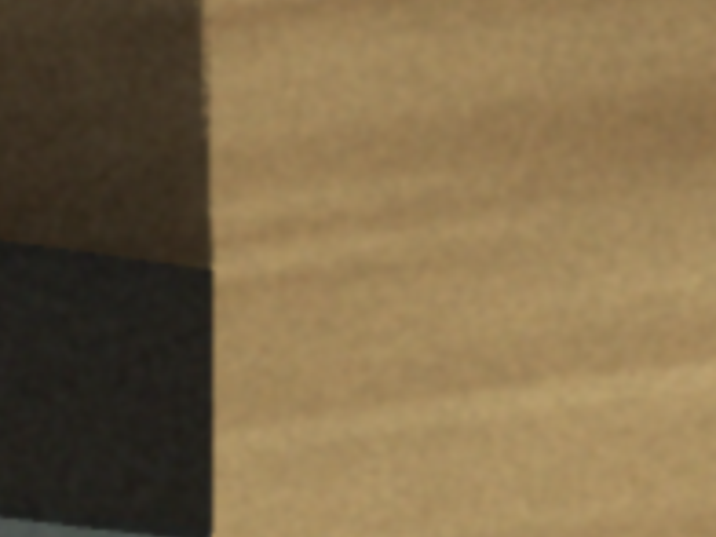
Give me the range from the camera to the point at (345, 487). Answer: About 12.2 cm.
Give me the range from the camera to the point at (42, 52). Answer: About 11.3 cm.
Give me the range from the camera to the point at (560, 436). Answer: About 12.2 cm.
